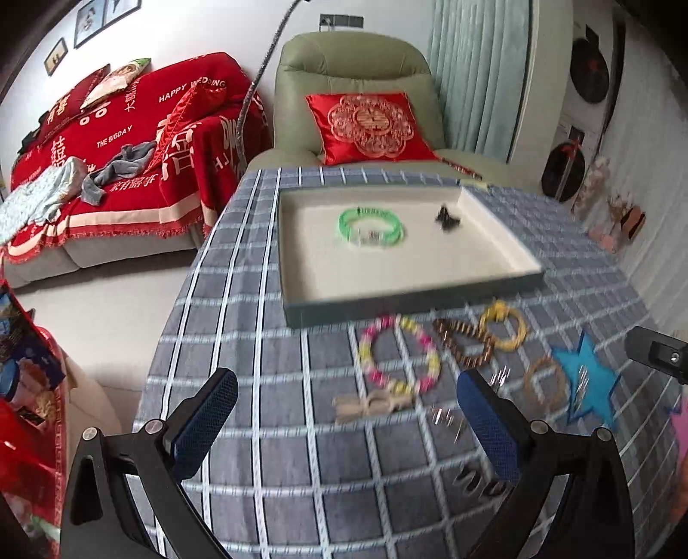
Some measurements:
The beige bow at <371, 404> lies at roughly 17.6 centimeters from the camera.
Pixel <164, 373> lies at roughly 17.8 centimeters from the camera.
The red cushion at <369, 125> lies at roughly 78.7 centimeters from the camera.
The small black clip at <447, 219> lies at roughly 33.1 centimeters from the camera.
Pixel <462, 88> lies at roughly 90.7 centimeters from the camera.
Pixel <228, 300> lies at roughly 23.9 centimeters from the camera.
